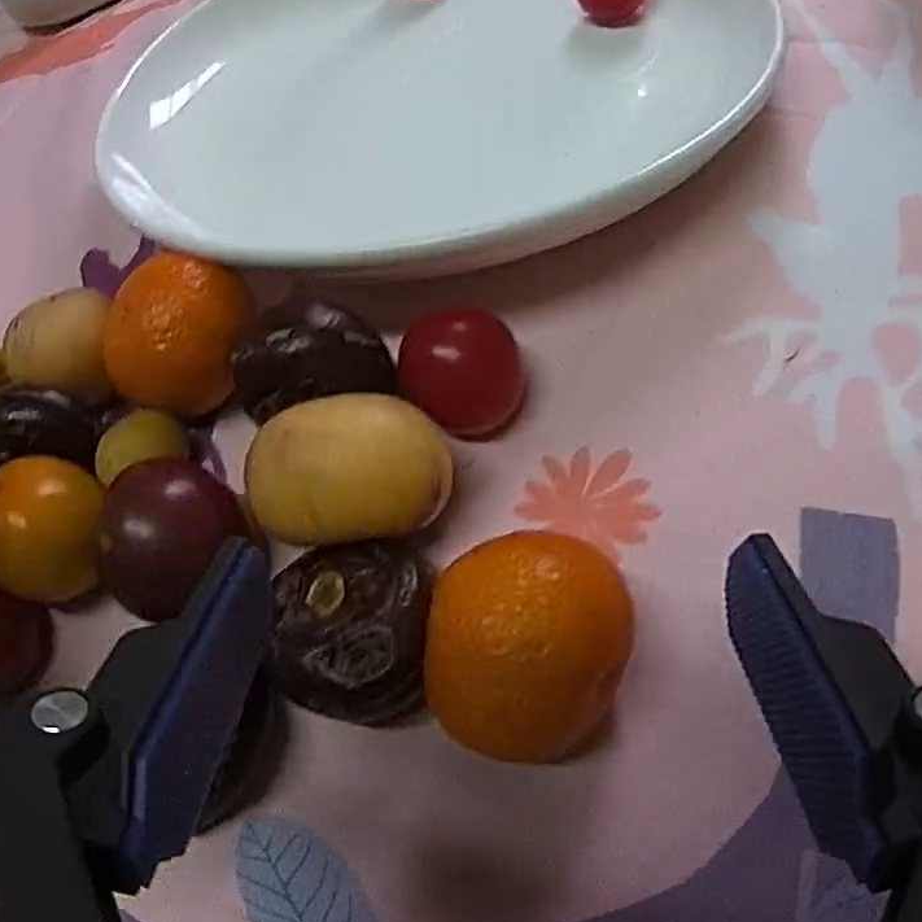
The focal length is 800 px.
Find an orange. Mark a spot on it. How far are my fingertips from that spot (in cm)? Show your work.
Where the fingertips would meet: at (509, 565), depth ≈ 12.9 cm
Orange: at (531, 624), depth ≈ 13.1 cm
Ahead = object depth - fingertip depth = 13.1 - 12.9 = 0.2 cm
Right of the fingertips ≈ 0.4 cm
Down from the fingertips ≈ 1.1 cm
Straight-line distance = √(ahead² + right² + down²) = √(0.2² + 0.4² + 1.1²) = 1.2 cm
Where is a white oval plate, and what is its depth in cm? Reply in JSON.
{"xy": [315, 121], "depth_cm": 29.7}
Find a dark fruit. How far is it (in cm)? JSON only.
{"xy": [352, 607], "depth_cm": 15.5}
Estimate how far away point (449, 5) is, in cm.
33.8
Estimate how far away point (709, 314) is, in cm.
21.4
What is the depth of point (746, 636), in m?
0.11
